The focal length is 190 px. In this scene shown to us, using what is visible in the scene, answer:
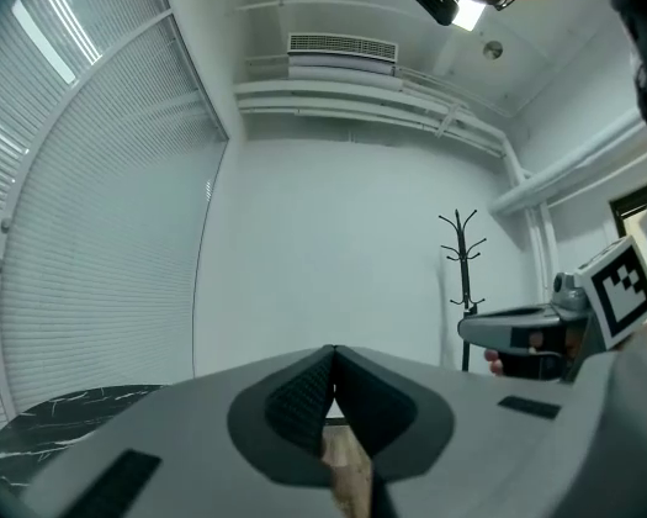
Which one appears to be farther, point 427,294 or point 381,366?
point 427,294

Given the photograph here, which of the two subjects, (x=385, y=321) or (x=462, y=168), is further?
(x=462, y=168)

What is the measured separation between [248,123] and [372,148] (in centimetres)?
130.3

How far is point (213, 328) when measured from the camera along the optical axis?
1132 mm

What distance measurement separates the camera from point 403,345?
1.210 meters

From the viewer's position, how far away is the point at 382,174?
5.022 feet

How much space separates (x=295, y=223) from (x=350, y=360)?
1.334m

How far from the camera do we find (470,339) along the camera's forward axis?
154 millimetres

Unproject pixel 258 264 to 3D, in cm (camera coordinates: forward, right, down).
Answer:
(127.0, -45.9, 4.1)

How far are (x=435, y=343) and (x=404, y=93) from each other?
2.081m

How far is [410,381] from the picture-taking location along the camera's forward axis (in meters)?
0.063

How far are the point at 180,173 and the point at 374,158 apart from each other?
5.100 feet

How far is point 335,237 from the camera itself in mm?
1362

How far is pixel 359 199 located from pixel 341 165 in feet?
1.205

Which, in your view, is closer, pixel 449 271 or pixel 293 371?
pixel 293 371

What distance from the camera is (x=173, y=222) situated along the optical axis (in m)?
0.888

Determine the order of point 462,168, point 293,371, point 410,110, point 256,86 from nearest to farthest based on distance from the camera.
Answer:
point 293,371, point 256,86, point 410,110, point 462,168

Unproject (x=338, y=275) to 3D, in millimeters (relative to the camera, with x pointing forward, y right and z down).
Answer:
(1298, 103, 118)

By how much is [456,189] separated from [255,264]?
1.987 m

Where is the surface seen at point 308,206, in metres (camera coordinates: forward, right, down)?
(1.410, -0.117, -0.408)

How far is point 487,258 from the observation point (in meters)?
1.400

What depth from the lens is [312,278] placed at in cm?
128.0

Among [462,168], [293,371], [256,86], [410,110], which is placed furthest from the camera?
[462,168]
